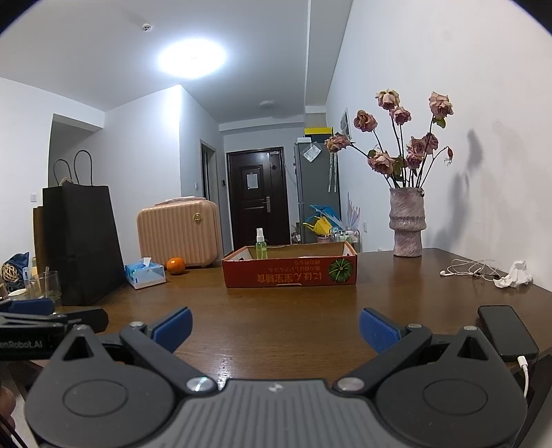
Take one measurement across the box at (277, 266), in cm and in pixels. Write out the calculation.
Physical span: about 32.5 cm
Edges: (223, 269), (357, 262)
Span in the image = sqrt((357 - 223)^2 + (269 - 262)^2) = 134 px
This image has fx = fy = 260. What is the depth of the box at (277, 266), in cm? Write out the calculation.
Distance from the camera = focal length * physical span / span in the image = 260 * 32.5 / 134 = 63.1 cm
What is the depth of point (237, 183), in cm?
516.2
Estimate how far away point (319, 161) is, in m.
3.294
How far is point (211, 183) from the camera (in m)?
4.401
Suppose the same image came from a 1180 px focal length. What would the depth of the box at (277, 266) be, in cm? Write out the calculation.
Distance from the camera = focal length * physical span / span in the image = 1180 * 32.5 / 134 = 286.2 cm
